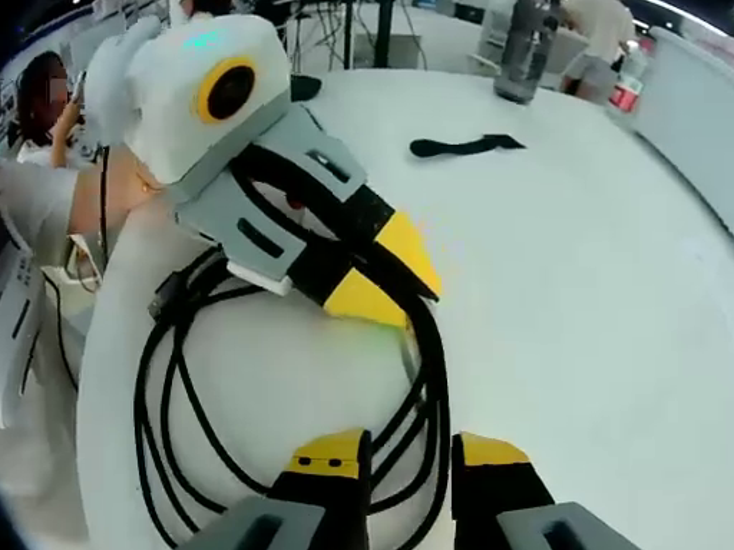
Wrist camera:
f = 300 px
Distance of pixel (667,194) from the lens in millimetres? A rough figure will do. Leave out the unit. 272
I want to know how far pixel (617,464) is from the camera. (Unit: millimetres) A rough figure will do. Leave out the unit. 96
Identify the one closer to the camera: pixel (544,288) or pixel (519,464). pixel (519,464)
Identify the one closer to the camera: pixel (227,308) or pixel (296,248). pixel (296,248)
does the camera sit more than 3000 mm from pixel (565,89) No.
